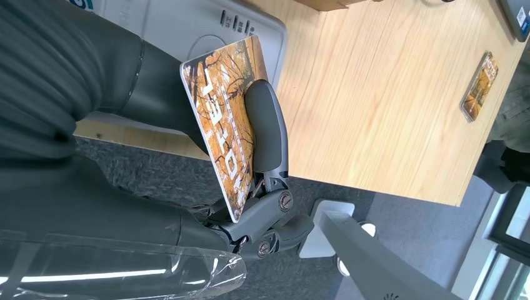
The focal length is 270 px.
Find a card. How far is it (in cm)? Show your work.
Position in the image: (484, 76)
Edges: (465, 116), (493, 58)
Span in the image = sqrt((493 - 465)^2 + (116 - 58)^2) = 64 px
True span: about 9.7 cm
Depth = focal length * true span / span in the image = 270 * 9.7 / 64 = 40.9 cm
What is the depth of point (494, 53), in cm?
41.0
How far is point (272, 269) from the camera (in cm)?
150.0
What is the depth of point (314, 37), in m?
0.240
